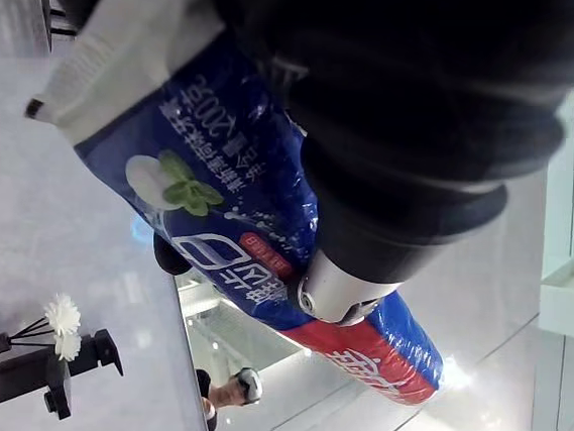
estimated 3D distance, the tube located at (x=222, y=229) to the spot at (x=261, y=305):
4cm
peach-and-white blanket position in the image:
Peach-and-white blanket not visible
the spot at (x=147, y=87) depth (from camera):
8cm
